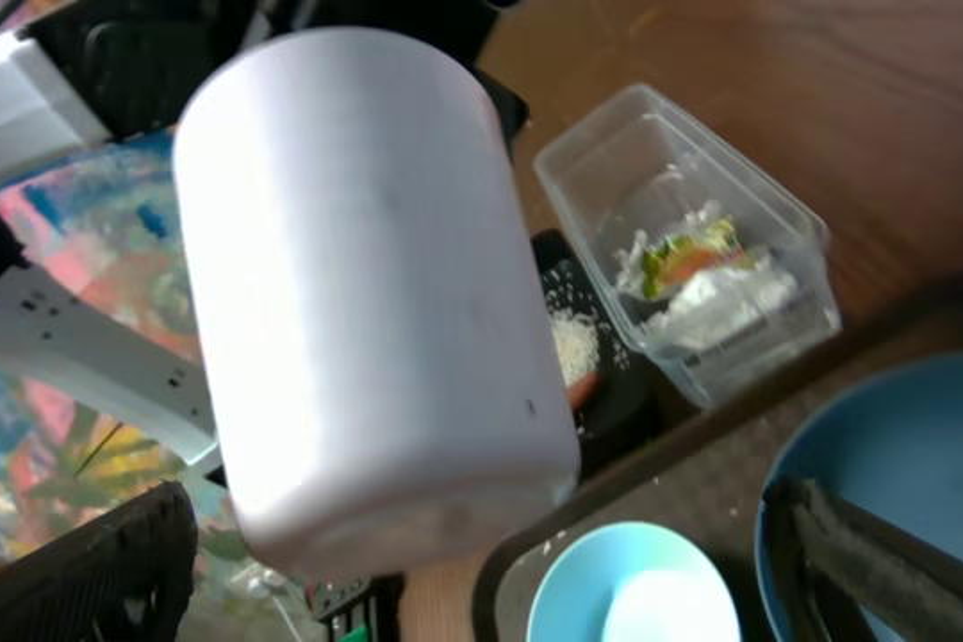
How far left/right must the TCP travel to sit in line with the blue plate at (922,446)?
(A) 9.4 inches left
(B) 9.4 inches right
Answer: (B) 9.4 inches right
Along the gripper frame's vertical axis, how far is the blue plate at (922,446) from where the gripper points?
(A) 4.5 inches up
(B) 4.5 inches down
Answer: (B) 4.5 inches down
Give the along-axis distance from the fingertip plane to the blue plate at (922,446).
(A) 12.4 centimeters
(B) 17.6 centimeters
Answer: (B) 17.6 centimeters
